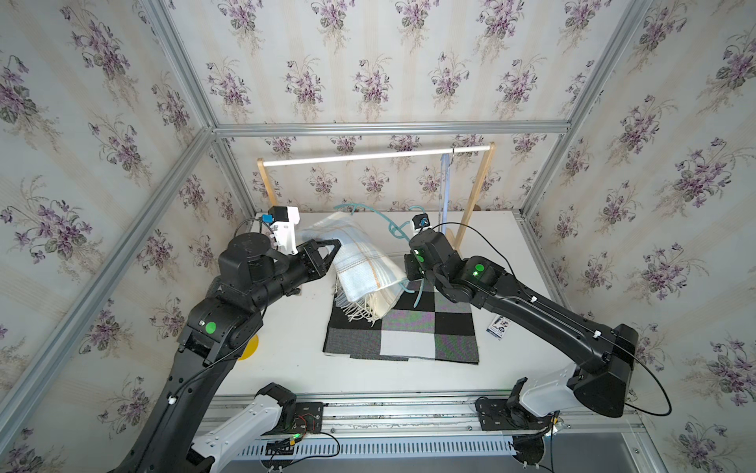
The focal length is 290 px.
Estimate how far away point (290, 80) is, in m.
0.878
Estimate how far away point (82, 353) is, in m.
0.559
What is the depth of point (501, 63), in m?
0.845
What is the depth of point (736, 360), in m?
0.558
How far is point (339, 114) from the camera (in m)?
0.963
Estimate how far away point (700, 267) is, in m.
0.623
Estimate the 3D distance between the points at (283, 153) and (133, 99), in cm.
45.2
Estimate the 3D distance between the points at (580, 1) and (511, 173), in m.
0.532
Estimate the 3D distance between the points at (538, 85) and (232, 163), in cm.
106.6
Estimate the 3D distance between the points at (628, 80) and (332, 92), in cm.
83.5
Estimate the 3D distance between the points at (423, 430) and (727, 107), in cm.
97.0
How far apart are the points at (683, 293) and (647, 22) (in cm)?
67.2
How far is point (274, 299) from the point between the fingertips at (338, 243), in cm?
17.3
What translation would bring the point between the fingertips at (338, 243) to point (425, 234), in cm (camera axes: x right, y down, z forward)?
17.2, -1.7, -2.7
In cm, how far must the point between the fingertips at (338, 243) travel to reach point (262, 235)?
18.4
